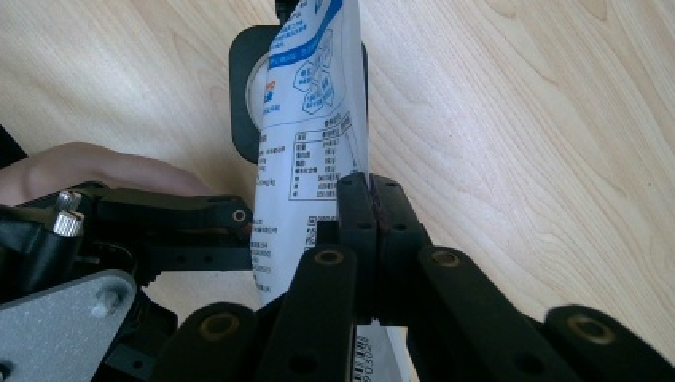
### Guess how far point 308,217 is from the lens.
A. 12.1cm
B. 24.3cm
A

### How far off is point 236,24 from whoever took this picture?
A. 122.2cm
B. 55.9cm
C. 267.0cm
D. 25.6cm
D

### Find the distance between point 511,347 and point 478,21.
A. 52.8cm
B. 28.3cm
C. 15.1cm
B

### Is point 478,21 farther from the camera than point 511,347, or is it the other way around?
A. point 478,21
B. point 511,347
A

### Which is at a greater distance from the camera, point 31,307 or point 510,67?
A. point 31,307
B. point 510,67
B

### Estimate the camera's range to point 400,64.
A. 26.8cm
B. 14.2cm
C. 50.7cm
A

